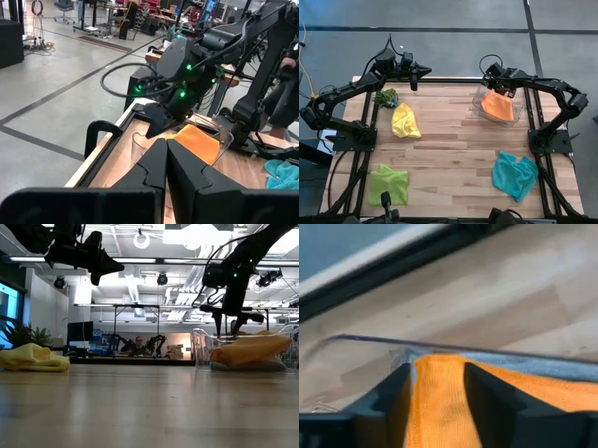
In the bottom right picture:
Input: Is the grey towel @ (572, 371) sitting left or right of the fingertips?
Output: Right
Input: Along the direction of approach, how far does the grey towel @ (572, 371) lie ahead of the tips?
Output: Approximately 4.9 cm
Input: Per the end effector's camera, does it need to go up or down to point at the grey towel @ (572, 371)?
Output: Down
